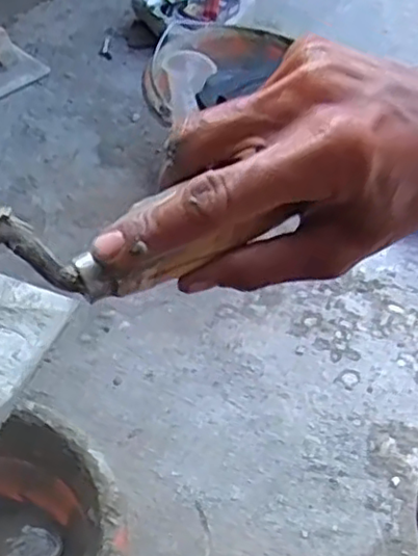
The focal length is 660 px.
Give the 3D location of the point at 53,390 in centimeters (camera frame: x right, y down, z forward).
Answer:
(-18.2, 13.2, 75.3)

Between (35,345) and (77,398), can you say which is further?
(77,398)

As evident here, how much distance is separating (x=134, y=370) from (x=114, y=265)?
0.552 meters

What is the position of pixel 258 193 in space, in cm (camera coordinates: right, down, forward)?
(1.7, -2.8, 24.6)

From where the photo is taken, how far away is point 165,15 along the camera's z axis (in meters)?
1.184

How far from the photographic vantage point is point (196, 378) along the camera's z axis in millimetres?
790

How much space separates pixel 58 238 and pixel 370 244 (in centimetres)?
70.9

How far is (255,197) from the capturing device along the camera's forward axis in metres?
0.246

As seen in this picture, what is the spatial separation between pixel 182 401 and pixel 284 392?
0.120 meters

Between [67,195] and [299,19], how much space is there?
0.638 m

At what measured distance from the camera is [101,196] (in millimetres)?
1002

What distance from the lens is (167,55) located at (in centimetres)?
93.0

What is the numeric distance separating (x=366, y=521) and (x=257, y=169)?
21.15 inches

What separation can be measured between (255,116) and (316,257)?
6.1 centimetres

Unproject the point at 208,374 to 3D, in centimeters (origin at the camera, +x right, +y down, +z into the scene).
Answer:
(-0.2, 11.9, 79.4)

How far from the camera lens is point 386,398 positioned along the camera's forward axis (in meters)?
0.780

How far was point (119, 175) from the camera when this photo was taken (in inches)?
40.80

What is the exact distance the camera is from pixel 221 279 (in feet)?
0.940

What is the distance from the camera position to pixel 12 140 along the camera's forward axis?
105.5 centimetres
